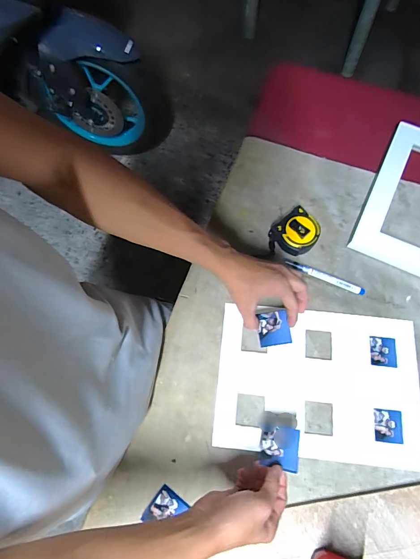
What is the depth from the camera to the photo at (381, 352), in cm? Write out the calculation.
Edges: (383, 337), (383, 366)
Actual span across the line of sight ≈ 4.4 cm
Apparent span = 366 - 337 = 29 px
Focal length ≈ 340 px
Depth = focal length × actual span / apparent span = 340 × 4.4 / 29 = 51.6 cm
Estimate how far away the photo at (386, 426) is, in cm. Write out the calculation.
Edges: (389, 409), (389, 443)
Actual span across the line of sight ≈ 4.7 cm
Apparent span = 443 - 409 = 34 px
Depth = focal length × actual span / apparent span = 340 × 4.7 / 34 = 47.0 cm
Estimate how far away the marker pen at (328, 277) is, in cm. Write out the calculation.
Edges: (284, 261), (364, 293)
Actual span across the line of sight ≈ 14.0 cm
Apparent span = √((364 - 284)² + (293 - 261)²) = 86 px
Depth = focal length × actual span / apparent span = 340 × 14.0 / 86 = 55.3 cm
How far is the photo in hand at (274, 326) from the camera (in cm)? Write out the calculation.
Edges: (270, 310), (276, 346)
Actual span across the line of sight ≈ 5.1 cm
Apparent span = √((276 - 270)² + (346 - 310)²) = 36 px
Depth = focal length × actual span / apparent span = 340 × 5.1 / 36 = 48.2 cm
